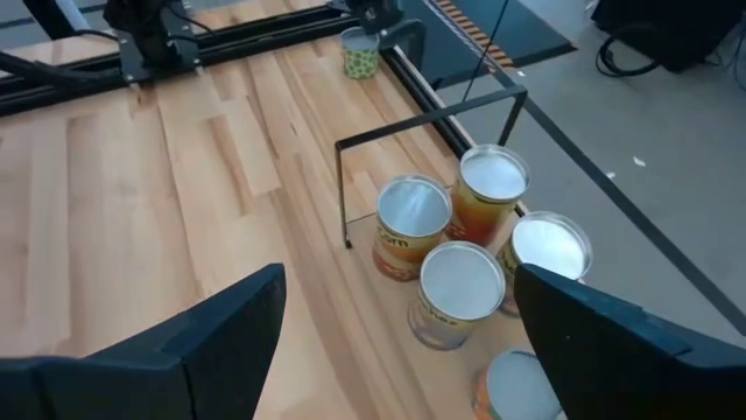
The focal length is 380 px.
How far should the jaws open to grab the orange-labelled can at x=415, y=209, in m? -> 0.060 meters
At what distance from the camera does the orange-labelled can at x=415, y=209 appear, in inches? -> 13.5 inches
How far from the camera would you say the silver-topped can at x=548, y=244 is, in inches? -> 12.9 inches
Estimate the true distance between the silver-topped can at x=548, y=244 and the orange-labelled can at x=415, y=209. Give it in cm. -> 11.7 centimeters
